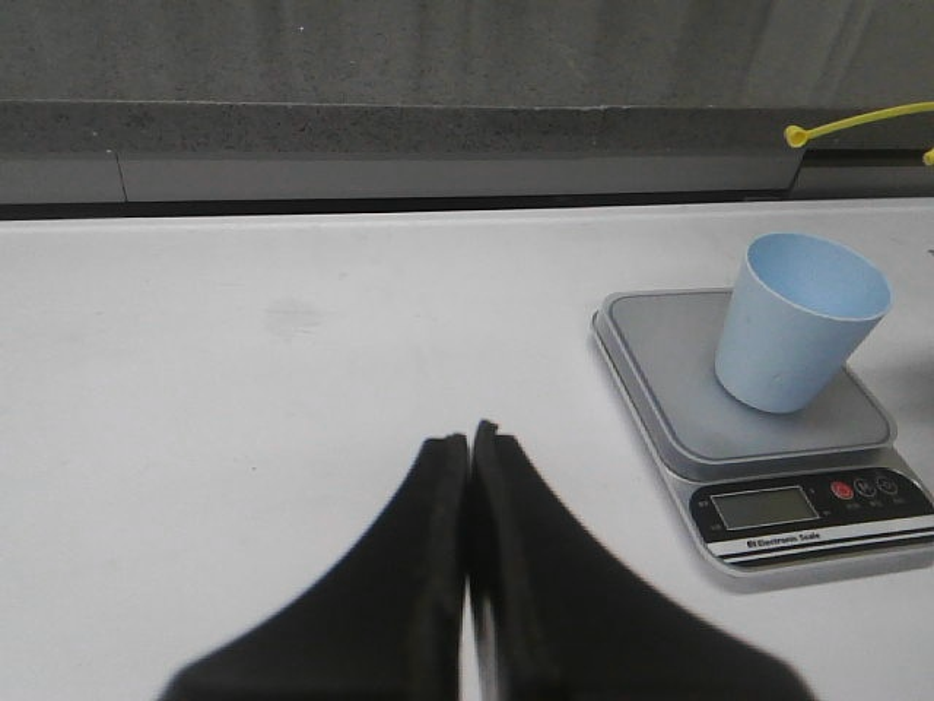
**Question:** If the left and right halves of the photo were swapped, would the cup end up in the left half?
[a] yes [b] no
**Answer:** [a] yes

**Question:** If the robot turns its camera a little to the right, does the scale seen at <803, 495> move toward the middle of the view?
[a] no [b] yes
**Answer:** [b] yes

